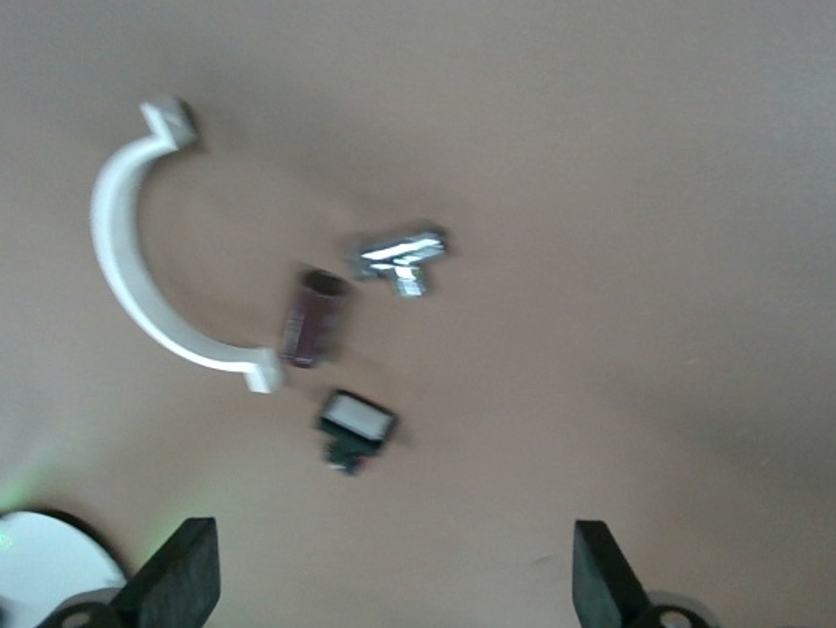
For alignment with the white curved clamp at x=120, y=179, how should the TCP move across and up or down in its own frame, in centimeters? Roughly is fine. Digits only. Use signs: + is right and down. (-19, -14)
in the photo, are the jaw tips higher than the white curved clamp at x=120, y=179 no
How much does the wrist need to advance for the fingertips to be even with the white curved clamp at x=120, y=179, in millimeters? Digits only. 231
